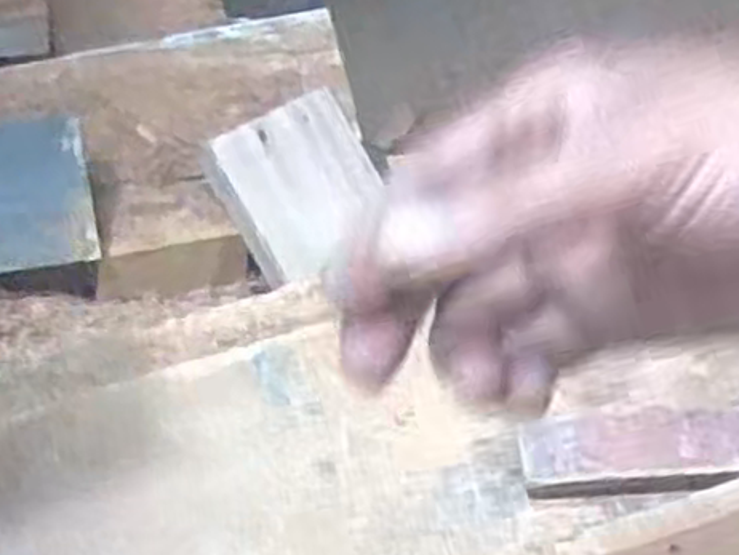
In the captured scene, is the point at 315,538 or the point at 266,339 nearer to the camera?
the point at 315,538

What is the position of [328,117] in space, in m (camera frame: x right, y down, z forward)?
(-0.030, -0.119, 0.861)

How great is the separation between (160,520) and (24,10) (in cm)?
47.6

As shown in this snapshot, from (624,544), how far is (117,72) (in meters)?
0.515

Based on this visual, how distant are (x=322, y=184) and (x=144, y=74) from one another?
0.161m

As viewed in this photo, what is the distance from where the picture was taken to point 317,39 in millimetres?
899

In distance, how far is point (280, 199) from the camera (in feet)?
2.703

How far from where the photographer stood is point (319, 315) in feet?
2.206

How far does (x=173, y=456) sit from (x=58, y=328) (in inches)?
8.62

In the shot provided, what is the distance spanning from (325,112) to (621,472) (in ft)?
1.282

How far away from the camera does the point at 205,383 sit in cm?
64.2

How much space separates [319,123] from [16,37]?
24.9cm

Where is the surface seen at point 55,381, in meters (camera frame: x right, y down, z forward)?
(-0.178, 0.059, 0.649)

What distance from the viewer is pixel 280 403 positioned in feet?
2.072

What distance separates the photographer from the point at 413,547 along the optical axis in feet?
1.886

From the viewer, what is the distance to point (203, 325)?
67.1 cm

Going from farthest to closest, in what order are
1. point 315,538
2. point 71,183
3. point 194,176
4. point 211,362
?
point 194,176 → point 71,183 → point 211,362 → point 315,538

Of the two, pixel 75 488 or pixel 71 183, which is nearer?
pixel 75 488

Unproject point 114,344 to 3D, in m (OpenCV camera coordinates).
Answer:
(-0.148, 0.039, 0.667)

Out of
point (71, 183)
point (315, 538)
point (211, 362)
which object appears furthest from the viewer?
point (71, 183)

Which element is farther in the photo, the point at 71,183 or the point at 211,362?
the point at 71,183

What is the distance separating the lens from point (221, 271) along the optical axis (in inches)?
33.60

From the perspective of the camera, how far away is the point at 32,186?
779mm
